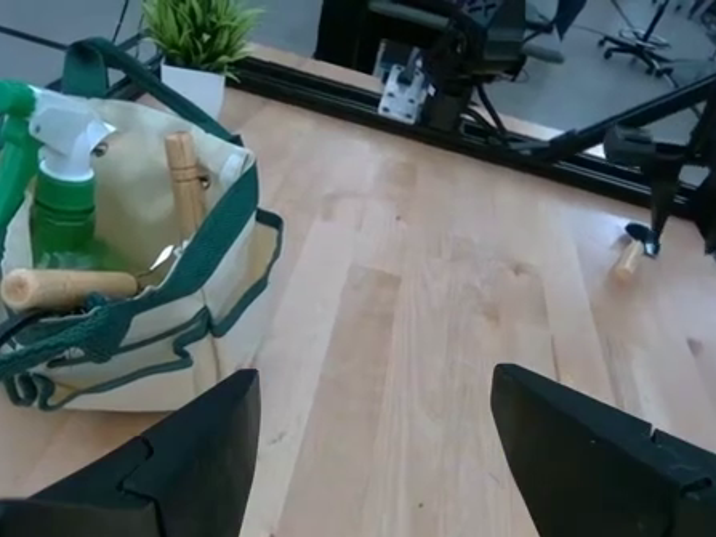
<question>How far forward is the green spray bottle @ x=48, y=177, measured from the fingertips along where the gripper points?</question>
<answer>17.7 cm</answer>
<question>can u tell if the green spray bottle @ x=48, y=177 is left or right of gripper</question>
<answer>left</answer>
<question>I'm the arm. In my wrist camera, how far is the green spray bottle @ x=48, y=177 above or below where I'm pointing?</question>
<answer>2.1 cm up</answer>
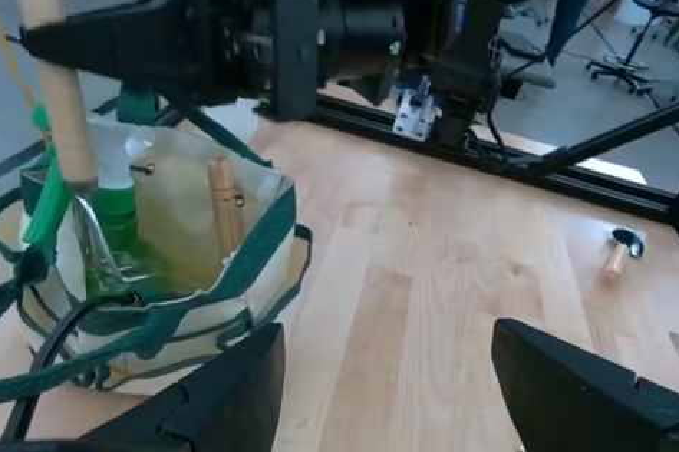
<question>How far forward is the green spray bottle @ x=115, y=208, measured from the fingertips along where the gripper points?</question>
<answer>18.1 cm</answer>
<question>can u tell if the green spray bottle @ x=115, y=208 is left or right of gripper</question>
<answer>left</answer>
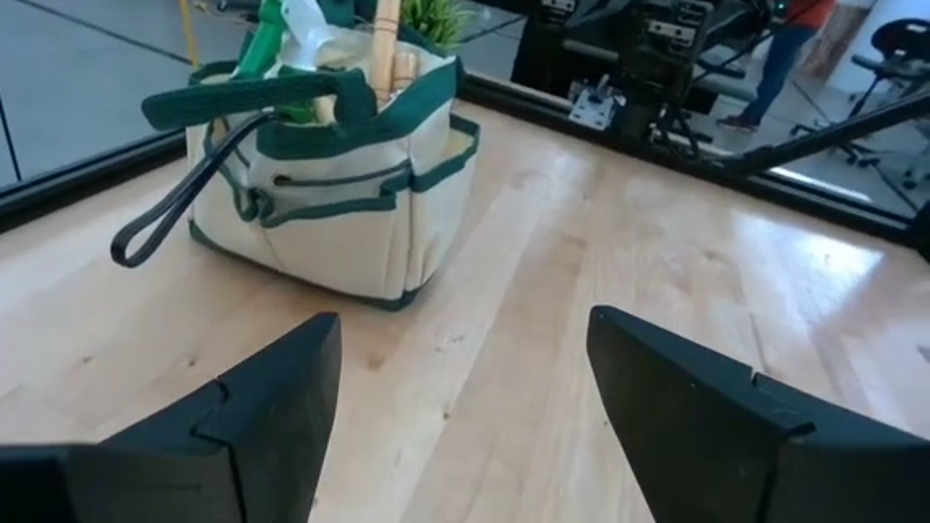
<question>How far forward is the wooden handle @ x=383, y=35, measured from the fingertips along where the gripper points?</question>
<answer>29.3 cm</answer>
<question>can u tell if the green spray bottle @ x=279, y=18 is left or right of gripper</question>
<answer>left</answer>
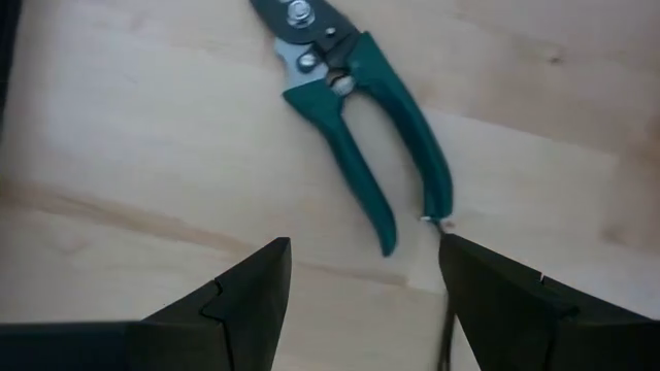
<question>How far forward is the pruning shears @ x=403, y=107, measured from the fingertips along where the gripper points?</question>
<answer>6.4 cm</answer>
<question>can u tell if the pruning shears @ x=403, y=107 is left or right of gripper</question>
<answer>right</answer>
